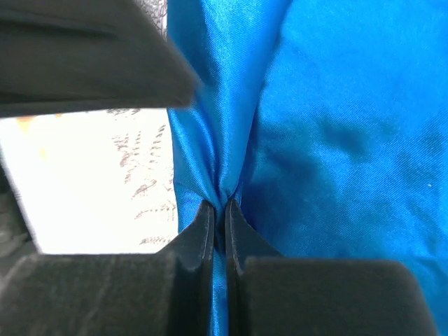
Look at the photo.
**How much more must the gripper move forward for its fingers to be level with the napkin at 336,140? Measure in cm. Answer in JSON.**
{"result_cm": 1.0}

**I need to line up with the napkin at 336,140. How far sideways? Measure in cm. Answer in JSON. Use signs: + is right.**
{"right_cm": 5.2}

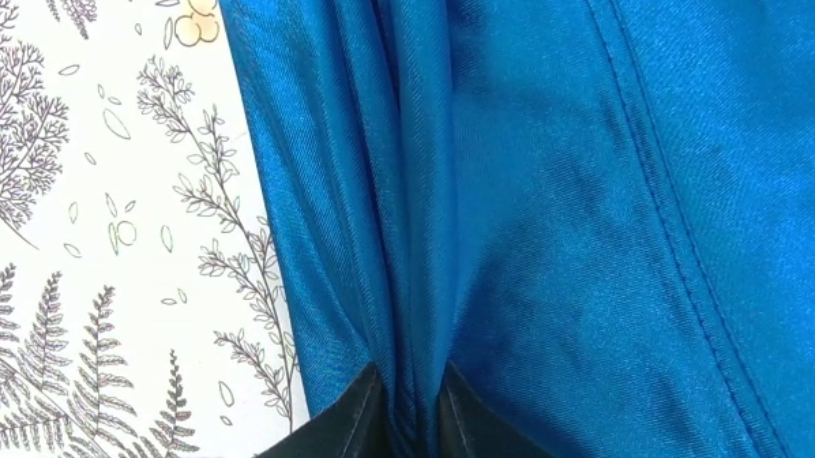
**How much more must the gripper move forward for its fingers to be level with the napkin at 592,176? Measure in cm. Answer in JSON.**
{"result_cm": 2.8}

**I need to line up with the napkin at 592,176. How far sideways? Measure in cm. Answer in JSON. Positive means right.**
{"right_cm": 4.5}

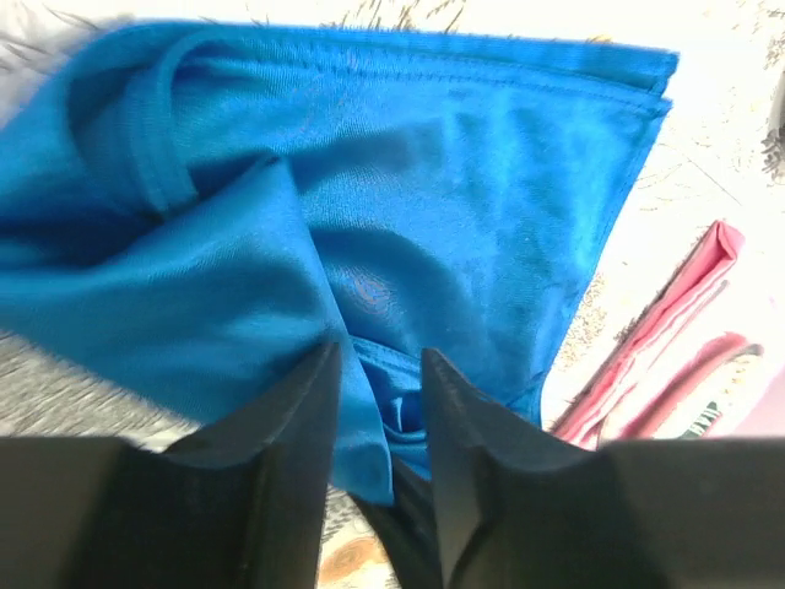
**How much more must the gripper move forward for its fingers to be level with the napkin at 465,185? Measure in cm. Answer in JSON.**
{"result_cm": 5.3}

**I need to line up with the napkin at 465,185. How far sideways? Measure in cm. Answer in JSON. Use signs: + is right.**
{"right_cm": 2.9}

